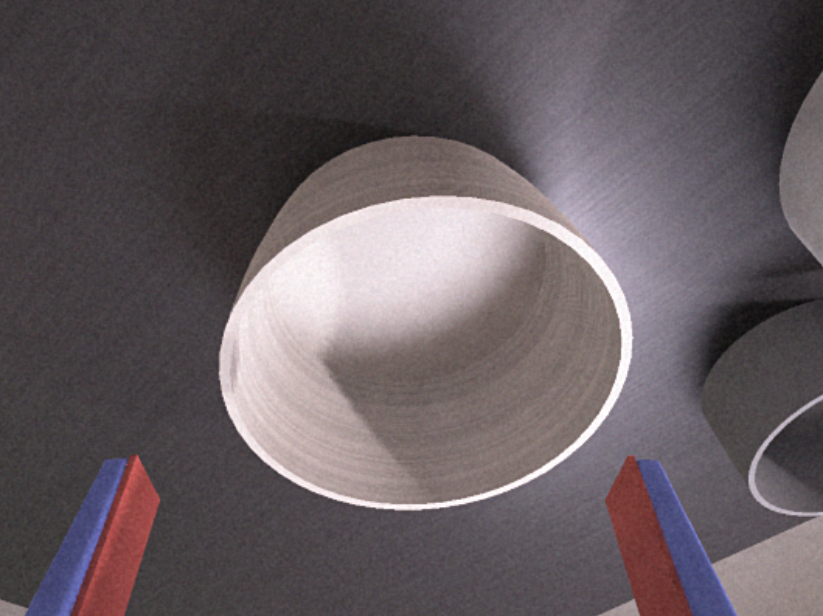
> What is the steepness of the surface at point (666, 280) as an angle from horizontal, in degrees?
0°.
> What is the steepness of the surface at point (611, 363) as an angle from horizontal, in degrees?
88°.
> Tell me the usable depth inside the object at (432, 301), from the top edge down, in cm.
5 cm.
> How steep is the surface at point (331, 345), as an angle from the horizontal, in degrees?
0°.
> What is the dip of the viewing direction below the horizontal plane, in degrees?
55°.
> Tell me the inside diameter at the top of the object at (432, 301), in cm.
10 cm.
